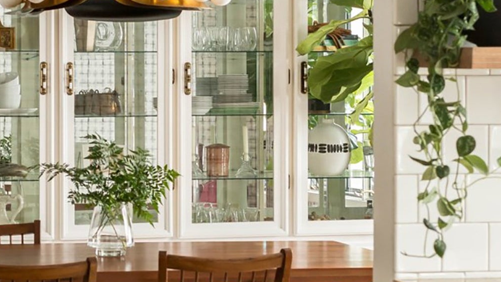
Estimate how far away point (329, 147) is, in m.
5.746
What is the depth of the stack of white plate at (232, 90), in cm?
569.1
